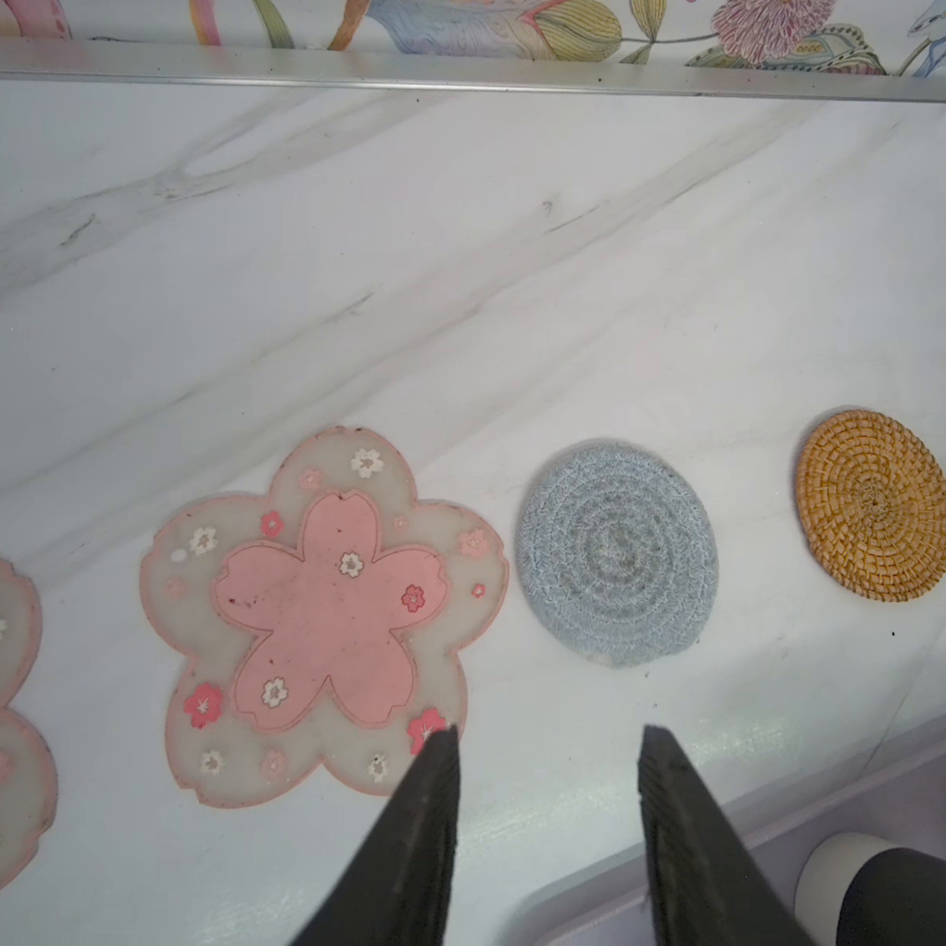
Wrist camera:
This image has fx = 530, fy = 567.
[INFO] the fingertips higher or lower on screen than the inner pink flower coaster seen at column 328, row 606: lower
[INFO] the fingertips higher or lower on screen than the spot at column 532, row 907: higher
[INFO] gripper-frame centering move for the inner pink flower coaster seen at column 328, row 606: left by 0.100 m, down by 0.073 m
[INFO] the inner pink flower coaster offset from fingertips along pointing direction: 0.122 m
